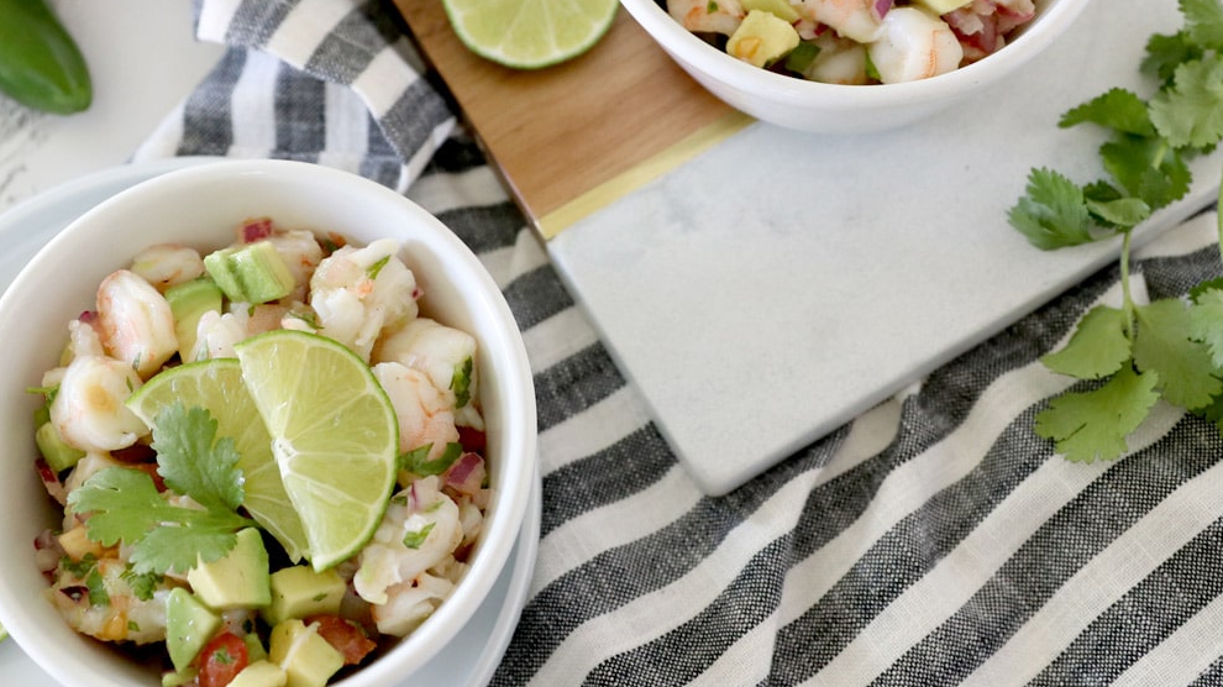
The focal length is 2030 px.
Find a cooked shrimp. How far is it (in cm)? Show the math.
Location: (409, 540)
Endpoints: (362, 598), (446, 494)
Apparent size = √((446 − 362)² + (598 − 494)²) = 134 px
Physical size ≈ 2.8 cm
Depth = focal length × physical size ÷ apparent size = 2030 × 2.8 ÷ 134 = 42.4 cm
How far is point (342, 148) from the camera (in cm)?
54.3
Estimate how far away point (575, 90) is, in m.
0.526
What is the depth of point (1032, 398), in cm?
50.9
